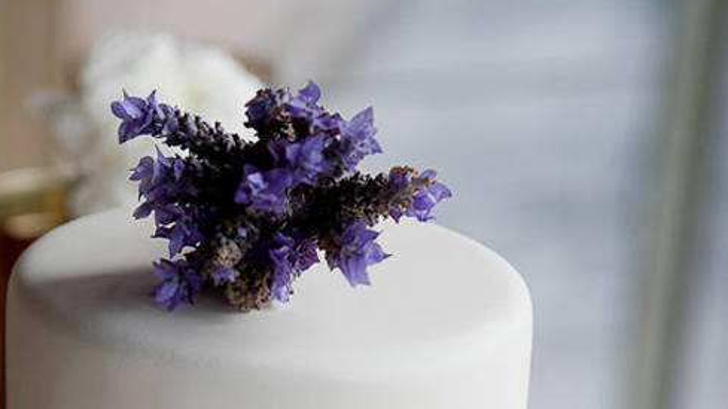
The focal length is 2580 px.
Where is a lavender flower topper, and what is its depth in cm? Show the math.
Pixel: (265, 197)
Edge pixels: (140, 194), (447, 197)
Apparent span = √((447 − 140)² + (197 − 194)²) = 307 px
Physical span ≈ 8.0 cm
Distance from the camera = focal length × physical span ÷ apparent span = 2580 × 8.0 ÷ 307 = 67.2 cm
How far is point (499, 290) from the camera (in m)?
0.707
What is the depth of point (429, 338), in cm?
67.9
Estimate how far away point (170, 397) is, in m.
0.670
